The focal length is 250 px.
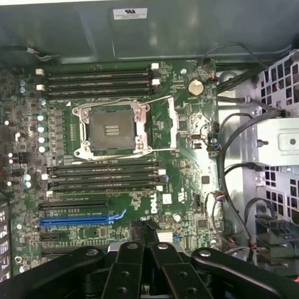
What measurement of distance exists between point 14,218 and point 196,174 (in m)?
0.249

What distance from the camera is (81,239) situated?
12.49 inches

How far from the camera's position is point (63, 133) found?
0.317 meters

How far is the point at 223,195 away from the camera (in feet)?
1.039

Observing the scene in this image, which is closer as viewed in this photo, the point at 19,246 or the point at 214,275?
the point at 214,275

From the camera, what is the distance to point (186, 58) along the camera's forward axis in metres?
0.329

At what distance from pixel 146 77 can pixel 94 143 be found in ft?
0.363

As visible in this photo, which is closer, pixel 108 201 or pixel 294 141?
pixel 294 141

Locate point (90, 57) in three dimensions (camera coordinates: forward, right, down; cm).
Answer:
(31.2, -7.6, -11.9)

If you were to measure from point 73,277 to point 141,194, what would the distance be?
0.237m

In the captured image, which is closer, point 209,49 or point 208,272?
point 208,272

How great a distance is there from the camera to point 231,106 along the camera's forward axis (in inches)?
13.94

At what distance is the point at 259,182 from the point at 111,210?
20.9 cm

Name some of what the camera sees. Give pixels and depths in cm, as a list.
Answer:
- metal drive cage (294,124): 25.9 cm
- empty CPU socket (111,128): 32.1 cm
- motherboard (182,150): 33.1 cm

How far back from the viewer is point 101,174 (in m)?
0.318

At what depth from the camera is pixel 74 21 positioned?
0.738 ft

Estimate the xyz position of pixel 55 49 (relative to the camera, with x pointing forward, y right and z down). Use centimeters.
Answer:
(28.3, -11.2, -11.9)

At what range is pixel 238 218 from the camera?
315mm
